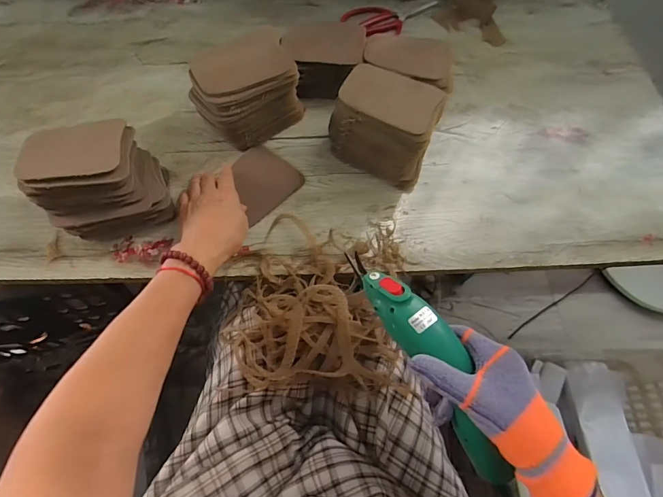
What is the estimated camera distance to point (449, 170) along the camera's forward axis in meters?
0.576

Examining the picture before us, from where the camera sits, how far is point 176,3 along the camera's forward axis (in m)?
0.682

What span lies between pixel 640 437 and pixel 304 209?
2.474ft

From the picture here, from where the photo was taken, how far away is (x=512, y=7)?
2.439ft

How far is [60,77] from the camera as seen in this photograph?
0.570 meters

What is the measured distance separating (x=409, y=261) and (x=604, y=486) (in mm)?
575

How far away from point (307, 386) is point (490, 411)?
20.2 cm

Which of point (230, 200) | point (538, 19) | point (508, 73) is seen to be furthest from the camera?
point (538, 19)

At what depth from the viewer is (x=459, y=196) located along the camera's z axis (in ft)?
1.826

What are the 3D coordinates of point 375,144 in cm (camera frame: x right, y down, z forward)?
(5.4, -13.2, 49.5)

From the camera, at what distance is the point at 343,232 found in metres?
0.506

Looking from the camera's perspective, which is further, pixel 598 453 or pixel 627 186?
pixel 598 453

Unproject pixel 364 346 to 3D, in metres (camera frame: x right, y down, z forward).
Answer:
(0.036, 0.111, 0.444)

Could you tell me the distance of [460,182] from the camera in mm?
569

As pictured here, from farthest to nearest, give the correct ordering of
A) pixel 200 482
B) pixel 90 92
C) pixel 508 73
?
pixel 508 73 → pixel 90 92 → pixel 200 482

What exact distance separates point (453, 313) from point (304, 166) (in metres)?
0.689

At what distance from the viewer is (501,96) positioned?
25.38 inches

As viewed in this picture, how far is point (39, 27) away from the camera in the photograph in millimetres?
623

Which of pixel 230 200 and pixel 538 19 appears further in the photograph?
pixel 538 19

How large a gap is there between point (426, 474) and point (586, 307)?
0.871 metres

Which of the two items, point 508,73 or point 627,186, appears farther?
point 508,73

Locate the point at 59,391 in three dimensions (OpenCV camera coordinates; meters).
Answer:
(-0.199, 0.105, 0.270)

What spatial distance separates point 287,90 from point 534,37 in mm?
499
